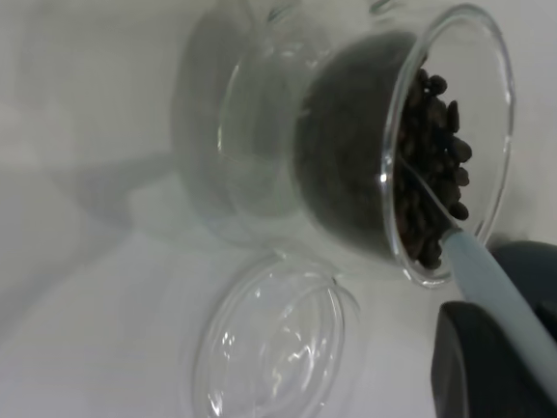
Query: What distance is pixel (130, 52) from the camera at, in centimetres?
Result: roughly 19 cm
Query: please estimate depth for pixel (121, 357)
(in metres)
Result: roughly 0.21 m
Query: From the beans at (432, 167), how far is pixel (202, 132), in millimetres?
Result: roughly 84 mm
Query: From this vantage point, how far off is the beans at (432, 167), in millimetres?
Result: roughly 200 mm
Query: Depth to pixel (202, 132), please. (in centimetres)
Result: roughly 22 cm
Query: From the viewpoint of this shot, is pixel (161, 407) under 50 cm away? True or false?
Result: true
